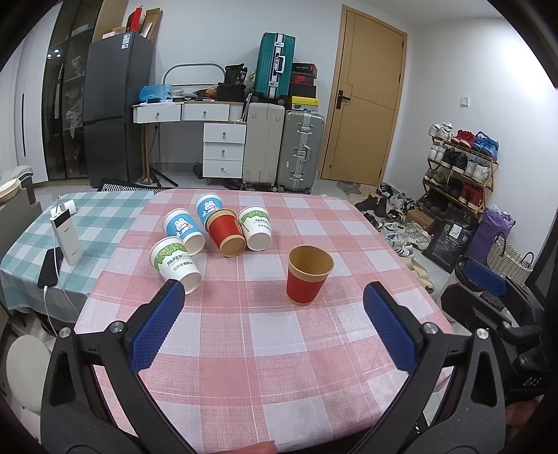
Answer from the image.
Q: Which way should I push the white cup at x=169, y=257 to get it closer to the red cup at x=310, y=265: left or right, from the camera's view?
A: right
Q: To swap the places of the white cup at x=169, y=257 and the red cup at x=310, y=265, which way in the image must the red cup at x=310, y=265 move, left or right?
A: left
